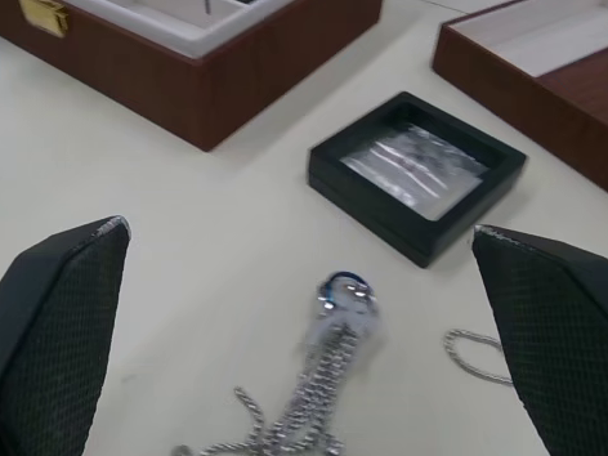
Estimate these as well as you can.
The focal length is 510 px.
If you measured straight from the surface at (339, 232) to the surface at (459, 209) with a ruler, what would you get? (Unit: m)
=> The surface at (459, 209) lies at a distance from the surface at (339, 232) of about 0.049 m.
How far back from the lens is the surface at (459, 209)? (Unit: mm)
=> The range from the camera to the surface at (459, 209) is 203 mm.
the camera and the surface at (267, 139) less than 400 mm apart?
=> yes
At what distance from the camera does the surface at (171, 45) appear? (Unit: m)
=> The surface at (171, 45) sits 0.215 m from the camera.
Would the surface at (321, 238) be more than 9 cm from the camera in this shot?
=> yes
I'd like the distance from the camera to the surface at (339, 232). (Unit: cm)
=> The surface at (339, 232) sits 21.6 cm from the camera.
